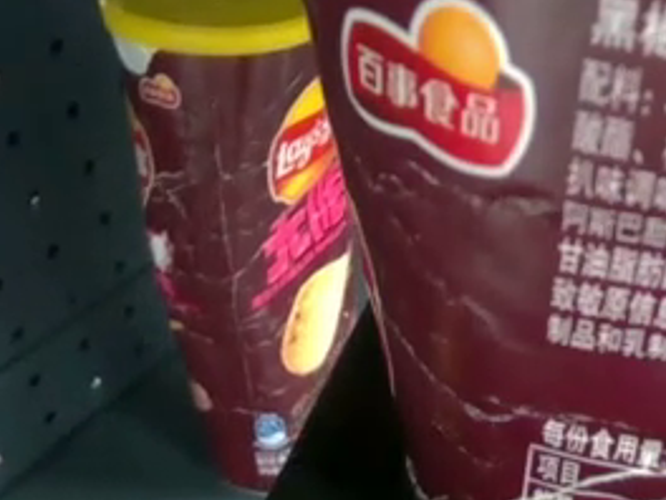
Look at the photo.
Query: Camera-to-pixel x=23, y=117 range?
Result: About 31.6 cm.
Query: Please identify which of pixel x=288, y=248 and pixel x=170, y=478 is nearest the camera.
Result: Pixel x=288, y=248.
Query: Which sits closer to the camera, pixel x=324, y=243 or pixel x=49, y=382, in this frame?
Result: Pixel x=324, y=243.
Query: Roughly how far is pixel x=288, y=248 from pixel x=291, y=349 in the actual scene?
Result: About 4.0 cm.
Query: Which sits further from the lens, pixel x=34, y=382 or pixel x=291, y=349?
Result: Pixel x=34, y=382.
